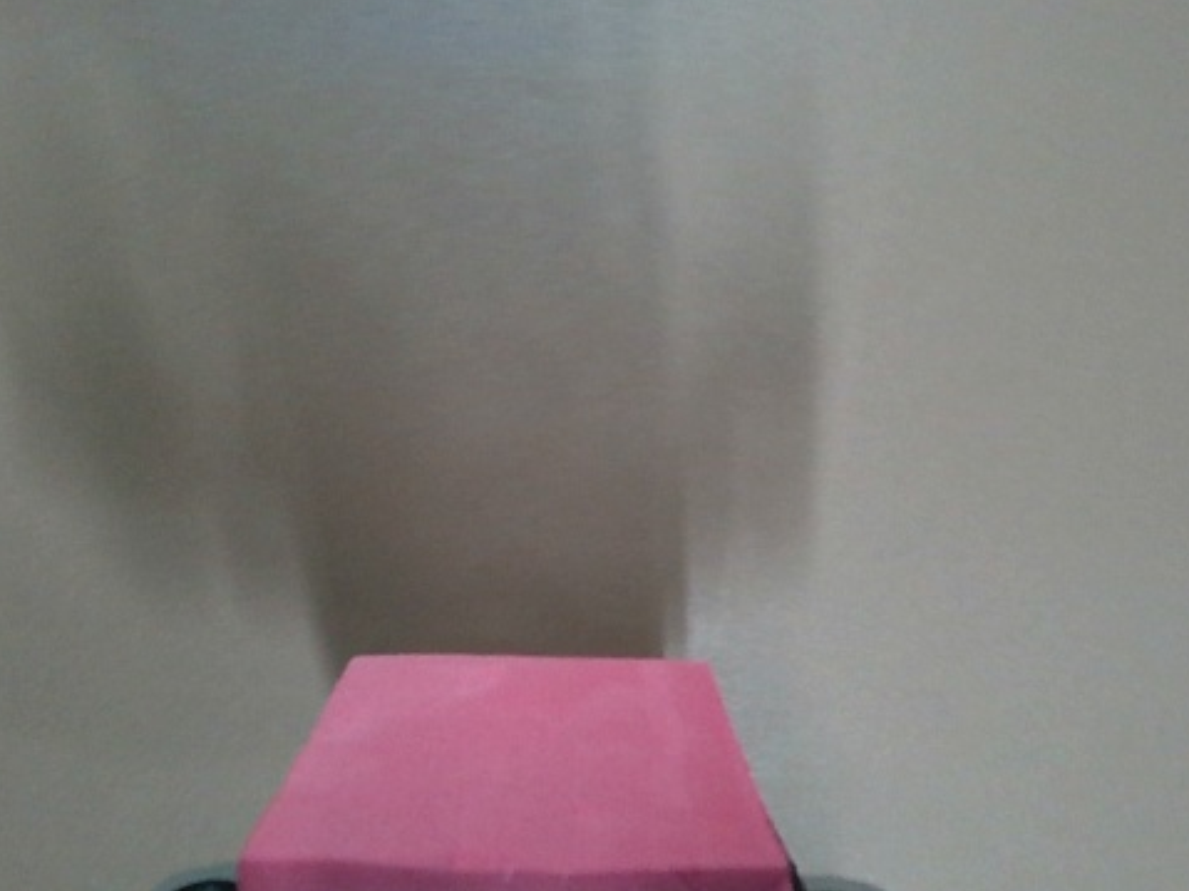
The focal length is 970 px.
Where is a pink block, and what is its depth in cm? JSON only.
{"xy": [515, 862], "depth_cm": 11.1}
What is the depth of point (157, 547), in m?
0.180
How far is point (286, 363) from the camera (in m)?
0.173
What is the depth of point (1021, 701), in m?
0.196
